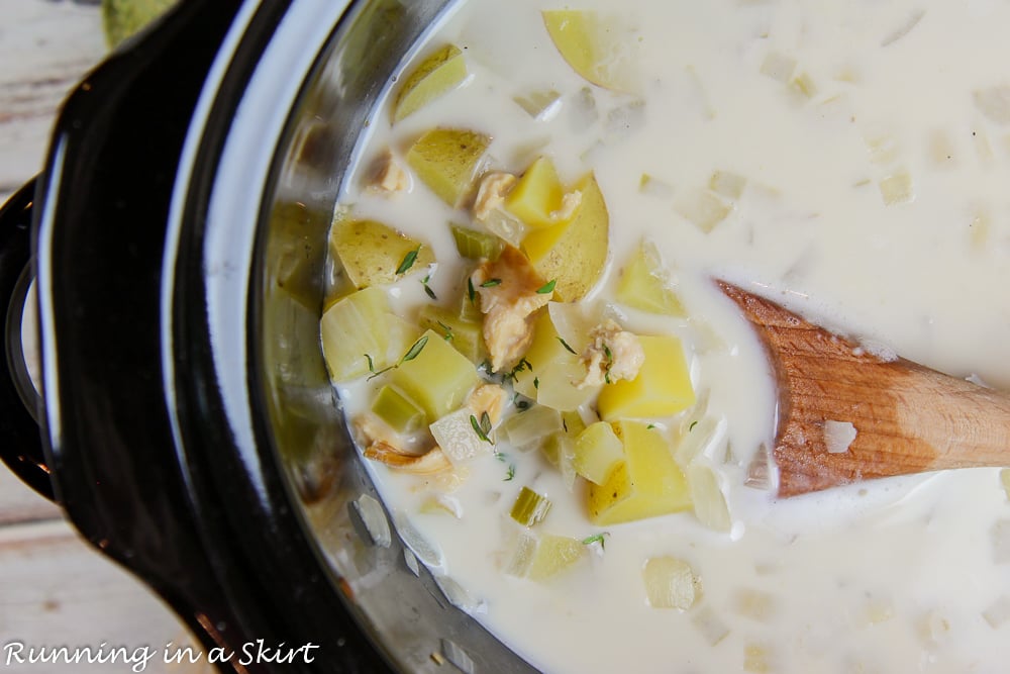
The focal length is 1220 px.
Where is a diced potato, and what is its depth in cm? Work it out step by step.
Pixel: (574, 245)
Edge pixels: (554, 295), (595, 177)
Size in the image = √((595 - 554)² + (295 - 177)²) = 125 px
Actual size ≈ 3.4 cm
Distance from the camera = focal length × actual size / size in the image = 1220 × 3.4 / 125 = 33.2 cm
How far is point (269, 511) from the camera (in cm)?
29.5
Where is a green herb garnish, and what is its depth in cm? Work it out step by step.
Pixel: (402, 360)
Edge pixels: (368, 378), (427, 342)
Size in the image = √((427 - 368)² + (378 - 342)²) = 69 px
Actual size ≈ 1.9 cm
Distance from the camera = focal length × actual size / size in the image = 1220 × 1.9 / 69 = 33.6 cm
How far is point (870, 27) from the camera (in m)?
0.344
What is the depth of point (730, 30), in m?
0.341
